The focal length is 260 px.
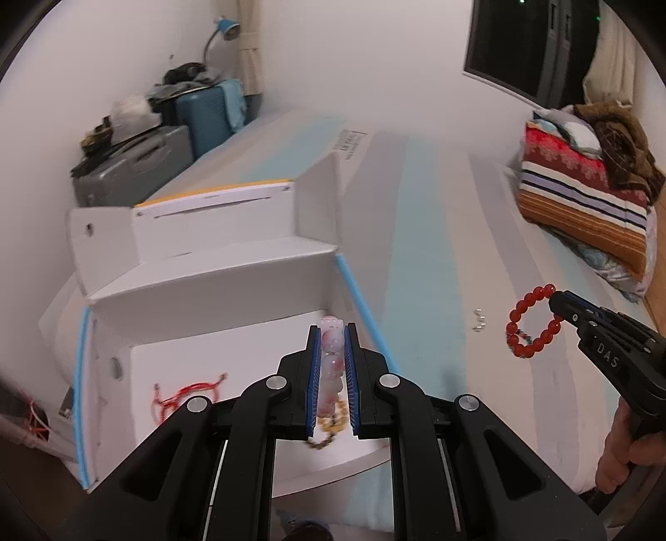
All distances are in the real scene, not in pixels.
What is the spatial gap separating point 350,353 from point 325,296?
0.877 feet

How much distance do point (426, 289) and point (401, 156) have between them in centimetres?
67.7

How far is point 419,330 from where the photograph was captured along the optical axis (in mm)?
380

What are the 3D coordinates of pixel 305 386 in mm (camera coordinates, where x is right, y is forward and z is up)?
(-8, 78, -37)

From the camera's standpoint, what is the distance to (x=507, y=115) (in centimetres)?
82.5

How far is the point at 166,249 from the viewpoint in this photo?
0.428 metres

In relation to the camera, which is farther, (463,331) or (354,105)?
(354,105)

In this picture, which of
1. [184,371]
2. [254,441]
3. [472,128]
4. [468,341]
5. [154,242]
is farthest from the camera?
[472,128]

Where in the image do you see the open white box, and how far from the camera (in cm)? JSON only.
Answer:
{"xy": [216, 291], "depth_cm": 28.8}

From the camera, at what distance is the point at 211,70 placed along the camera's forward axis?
757 mm

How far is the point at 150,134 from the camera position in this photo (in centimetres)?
64.7

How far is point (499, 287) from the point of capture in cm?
46.9

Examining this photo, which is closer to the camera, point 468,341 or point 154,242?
point 468,341

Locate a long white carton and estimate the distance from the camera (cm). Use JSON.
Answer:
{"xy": [222, 214], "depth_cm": 45.8}

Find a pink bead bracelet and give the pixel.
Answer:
[331,361]

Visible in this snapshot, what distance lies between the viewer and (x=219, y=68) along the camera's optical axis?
2.812 feet

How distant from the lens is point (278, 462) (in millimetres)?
235

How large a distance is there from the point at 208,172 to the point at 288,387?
822mm

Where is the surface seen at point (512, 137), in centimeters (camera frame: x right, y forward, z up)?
(89.1, 89.0, 66.7)

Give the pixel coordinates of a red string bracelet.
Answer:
(183, 395)

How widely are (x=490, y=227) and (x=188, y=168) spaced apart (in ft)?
3.412
